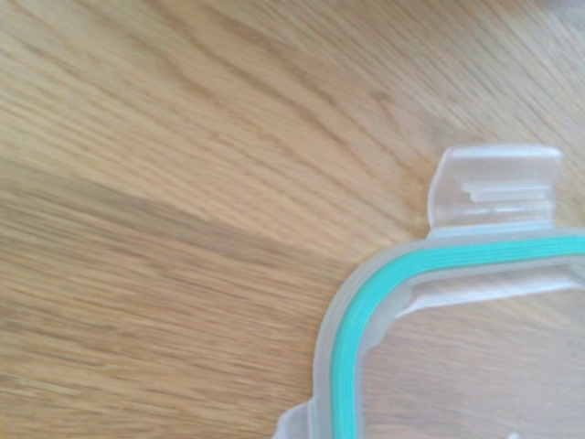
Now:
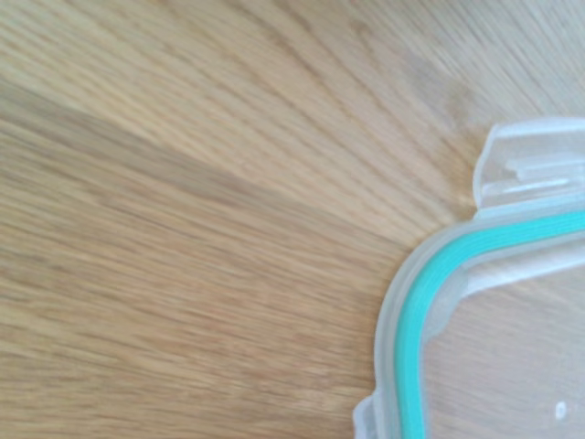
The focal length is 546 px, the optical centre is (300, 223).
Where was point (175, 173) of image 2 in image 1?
[222, 242]
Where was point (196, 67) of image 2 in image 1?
[237, 148]
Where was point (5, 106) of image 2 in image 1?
[79, 200]
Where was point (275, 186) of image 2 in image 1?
[309, 245]
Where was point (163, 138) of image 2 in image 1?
[210, 213]
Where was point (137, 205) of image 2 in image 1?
[190, 273]
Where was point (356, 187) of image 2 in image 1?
[381, 240]
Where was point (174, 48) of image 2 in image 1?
[217, 134]
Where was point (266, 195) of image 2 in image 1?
[301, 254]
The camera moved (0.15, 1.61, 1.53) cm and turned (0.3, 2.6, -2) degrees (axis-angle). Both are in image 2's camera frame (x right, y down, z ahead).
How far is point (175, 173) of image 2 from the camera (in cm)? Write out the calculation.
Match in image 1: (222, 242)
Lens distortion: small
With the camera's turn undone = (222, 242) rotated by (-0.3, -2.6, 2) degrees = (196, 242)
Parallax in y = 242 − 173 = 69 px
Pixels from centre = 242 − 223 = 19 px
Depth = (focal length × move down − pixels from centre × move ahead) ÷ parallax = (546 × 1.61 − 19 × 1.53) ÷ 69 = (879.06 − 29.07) ÷ 69 = 849.99 ÷ 69 = 12.3 cm
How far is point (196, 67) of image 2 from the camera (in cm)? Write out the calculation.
Match in image 1: (237, 148)
Lens distortion: small
With the camera's turn undone = (237, 148) rotated by (-0.3, -2.6, 2) degrees = (214, 148)
Parallax in y = 148 − 67 = 81 px
Pixels from centre = 148 − 223 = -75 px
Depth = (focal length × move down − pixels from centre × move ahead) ÷ parallax = (546 × 1.61 − (-75) × 1.53) ÷ 81 = (879.06 − (-114.75)) ÷ 81 = 993.81 ÷ 81 = 12.3 cm
